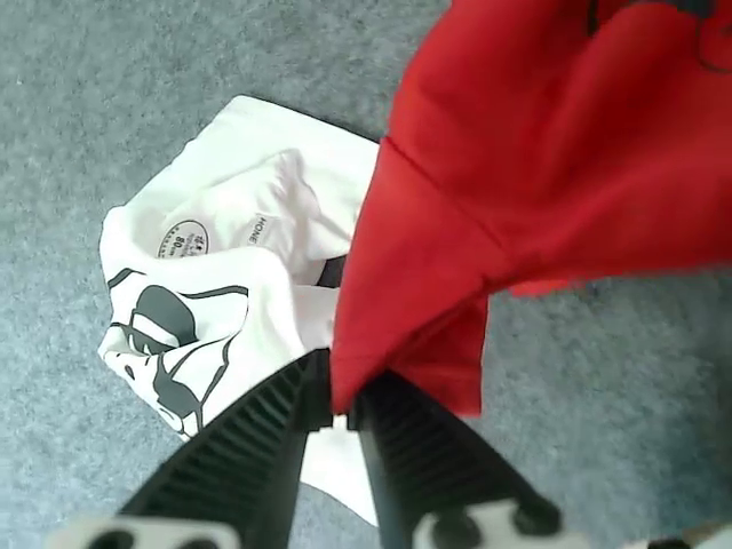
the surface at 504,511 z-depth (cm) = 7.7
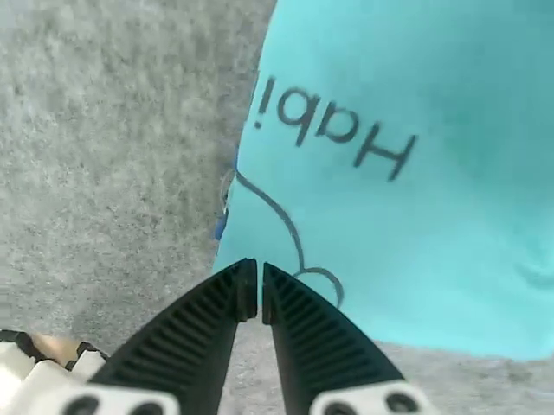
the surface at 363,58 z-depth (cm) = 14.0
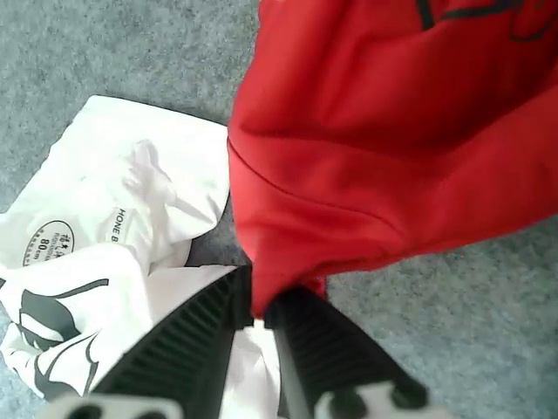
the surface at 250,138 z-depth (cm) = 14.1
